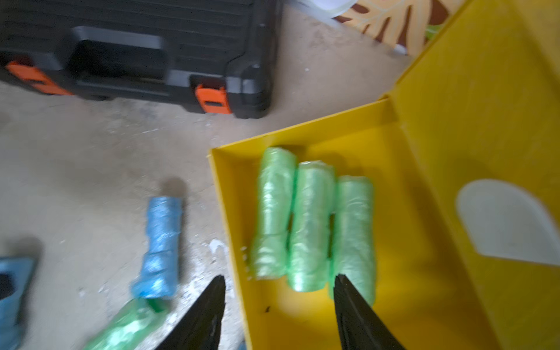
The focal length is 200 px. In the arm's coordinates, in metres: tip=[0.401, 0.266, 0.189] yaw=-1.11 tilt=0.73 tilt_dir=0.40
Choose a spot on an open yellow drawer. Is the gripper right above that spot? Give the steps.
Open yellow drawer: pixel (424, 144)
Going straight down, the gripper lands at: (275, 263)
Offset right in the image: about 0.099 m
Offset up in the image: about 0.077 m
Image right, in the arm's axes = (cos(yaw), sin(yaw)) = (cos(-1.11), sin(-1.11)) = (0.445, -0.896)
Image up, in the arm's axes = (-sin(yaw), cos(yaw)) = (0.896, 0.445)
Move = offset right * image right + offset up * image up = 0.099 * (0.445, -0.896) + 0.077 * (0.896, 0.445) = (0.113, -0.054) m
Goal = tip + move = (0.401, 0.266) + (0.113, -0.054) = (0.514, 0.212) m
Distance to move = sqrt(0.113^2 + (-0.054)^2) = 0.125 m
Lined up (within 0.02 m)? 0.125 >= 0.02, so no
